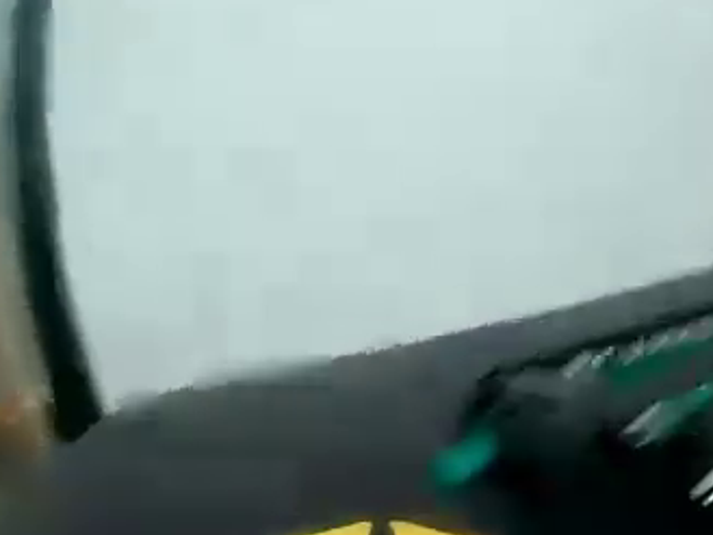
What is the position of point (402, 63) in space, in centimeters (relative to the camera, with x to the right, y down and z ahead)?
(4.7, -22.2, 46.2)

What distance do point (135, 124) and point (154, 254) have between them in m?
0.152

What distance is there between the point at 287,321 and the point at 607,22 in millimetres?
538

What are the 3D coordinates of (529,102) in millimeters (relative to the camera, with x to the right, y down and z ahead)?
(191, -190, 469)

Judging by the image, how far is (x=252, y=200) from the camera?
18.80 inches

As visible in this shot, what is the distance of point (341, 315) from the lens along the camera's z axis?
1.628 ft

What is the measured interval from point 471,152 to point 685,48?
1.220 ft

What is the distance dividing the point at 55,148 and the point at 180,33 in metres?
0.204

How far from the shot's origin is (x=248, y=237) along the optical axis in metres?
0.482

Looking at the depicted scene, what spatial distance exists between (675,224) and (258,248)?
1.686 ft

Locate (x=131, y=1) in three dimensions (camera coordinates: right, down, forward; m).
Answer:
(-0.273, -0.331, 0.441)

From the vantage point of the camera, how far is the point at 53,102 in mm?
455

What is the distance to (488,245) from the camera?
1.606ft

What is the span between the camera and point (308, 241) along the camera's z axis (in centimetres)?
48.5

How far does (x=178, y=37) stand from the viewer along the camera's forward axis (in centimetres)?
45.1

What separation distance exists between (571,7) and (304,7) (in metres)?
0.315

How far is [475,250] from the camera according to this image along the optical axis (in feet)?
1.608

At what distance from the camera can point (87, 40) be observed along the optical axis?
0.445 meters
